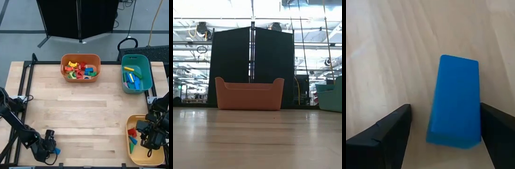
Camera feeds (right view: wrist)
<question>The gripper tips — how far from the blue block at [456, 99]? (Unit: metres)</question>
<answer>0.022</answer>
